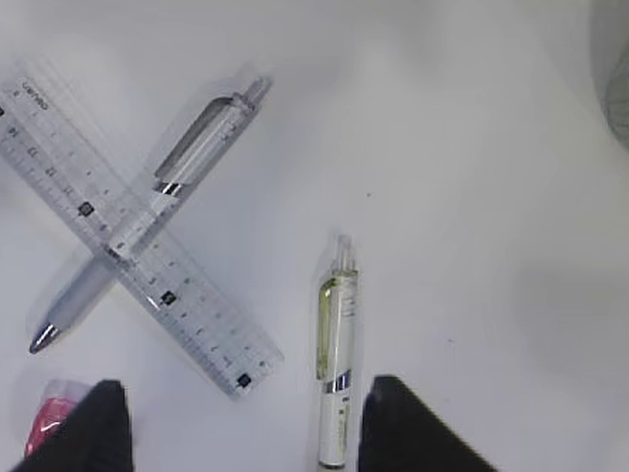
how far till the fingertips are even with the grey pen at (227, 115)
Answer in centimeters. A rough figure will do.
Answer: ~19 cm
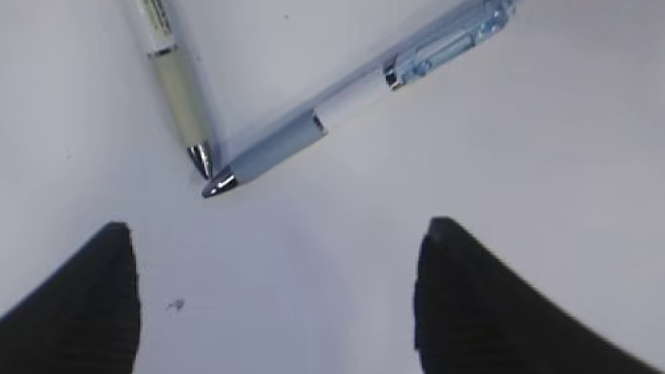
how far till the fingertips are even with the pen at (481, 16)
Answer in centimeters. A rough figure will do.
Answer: ~13 cm
